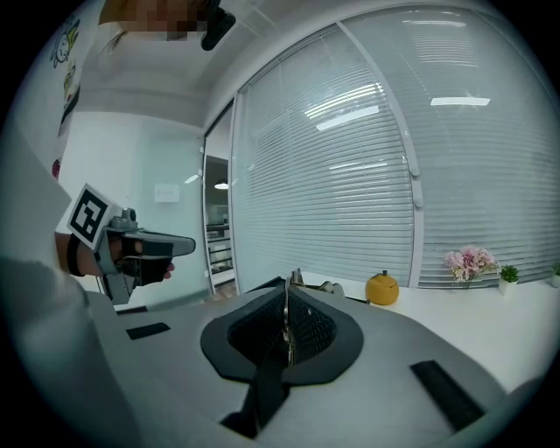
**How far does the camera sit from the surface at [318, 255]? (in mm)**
~544 millimeters

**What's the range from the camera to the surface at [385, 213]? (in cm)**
~37.6 centimeters

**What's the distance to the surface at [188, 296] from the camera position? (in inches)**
~54.5 inches

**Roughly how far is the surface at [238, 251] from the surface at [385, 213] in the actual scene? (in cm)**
~96.0 centimeters

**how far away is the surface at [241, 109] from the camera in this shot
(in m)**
~0.975 meters

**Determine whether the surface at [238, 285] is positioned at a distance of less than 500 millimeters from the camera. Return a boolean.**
false

